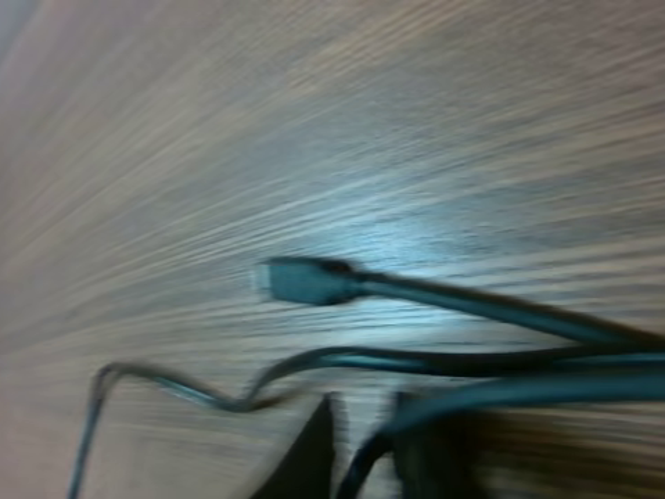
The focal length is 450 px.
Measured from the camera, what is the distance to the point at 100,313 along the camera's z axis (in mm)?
224

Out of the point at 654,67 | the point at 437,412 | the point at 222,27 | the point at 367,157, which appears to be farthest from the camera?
the point at 222,27

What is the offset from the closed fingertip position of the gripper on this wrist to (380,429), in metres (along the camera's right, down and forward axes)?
(0.003, 0.007, 0.009)

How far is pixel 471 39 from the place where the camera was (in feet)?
0.316

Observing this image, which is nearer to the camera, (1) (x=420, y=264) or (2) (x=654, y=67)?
(2) (x=654, y=67)

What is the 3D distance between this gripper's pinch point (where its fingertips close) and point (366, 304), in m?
0.026

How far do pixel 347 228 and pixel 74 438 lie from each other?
0.661ft

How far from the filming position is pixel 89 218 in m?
0.245

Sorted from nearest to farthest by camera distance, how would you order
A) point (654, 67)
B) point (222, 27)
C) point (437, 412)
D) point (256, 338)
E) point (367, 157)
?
point (654, 67), point (437, 412), point (367, 157), point (256, 338), point (222, 27)

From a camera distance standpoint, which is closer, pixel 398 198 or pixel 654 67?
pixel 654 67

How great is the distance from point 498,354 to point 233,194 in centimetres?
10.3

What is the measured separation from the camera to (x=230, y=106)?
161mm

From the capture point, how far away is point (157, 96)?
20.2 cm

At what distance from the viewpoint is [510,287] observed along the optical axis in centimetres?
8.6

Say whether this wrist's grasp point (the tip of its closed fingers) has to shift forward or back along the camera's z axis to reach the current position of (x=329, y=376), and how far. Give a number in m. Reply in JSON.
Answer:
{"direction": "forward", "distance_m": 0.023}

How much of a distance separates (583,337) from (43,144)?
34.8 cm

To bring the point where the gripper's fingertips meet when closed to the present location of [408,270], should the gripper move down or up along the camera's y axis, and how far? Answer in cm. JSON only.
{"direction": "up", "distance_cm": 3.0}

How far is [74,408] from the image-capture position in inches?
9.31

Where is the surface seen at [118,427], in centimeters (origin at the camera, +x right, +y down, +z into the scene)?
(-9.1, 7.6, 20.0)

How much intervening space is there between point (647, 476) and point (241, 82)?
0.153m

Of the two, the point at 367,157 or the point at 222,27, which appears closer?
the point at 367,157

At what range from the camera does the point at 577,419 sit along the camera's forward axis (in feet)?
0.246

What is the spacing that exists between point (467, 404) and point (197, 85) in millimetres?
153

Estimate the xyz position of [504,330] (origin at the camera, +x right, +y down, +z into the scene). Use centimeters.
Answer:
(3.4, 1.6, 8.5)

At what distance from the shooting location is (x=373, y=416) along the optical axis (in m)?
0.106

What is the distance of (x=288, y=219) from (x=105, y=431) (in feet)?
0.480

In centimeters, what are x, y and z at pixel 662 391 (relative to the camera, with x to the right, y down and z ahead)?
(5.2, 2.2, 6.6)
